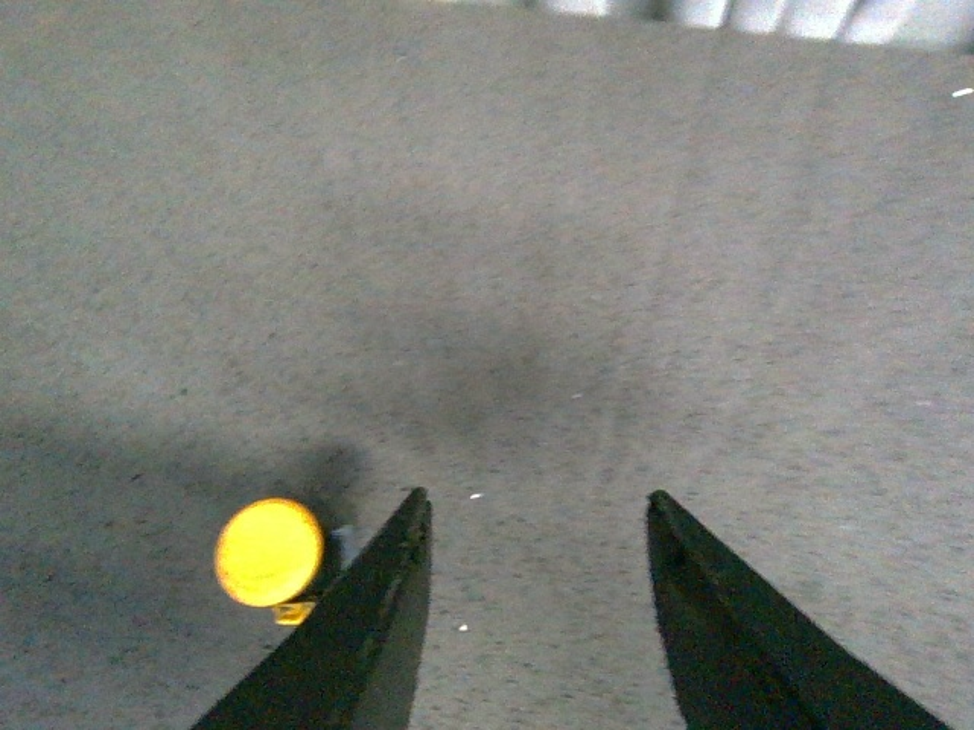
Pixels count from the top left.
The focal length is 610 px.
Query: How much more must the gripper move forward for its fingers to be level with the yellow button?
Result: ~8.1 cm
Query: In the image from the wrist camera, what shift lines the gripper up on the yellow button?
Result: left: 8.6 cm, then down: 9.2 cm
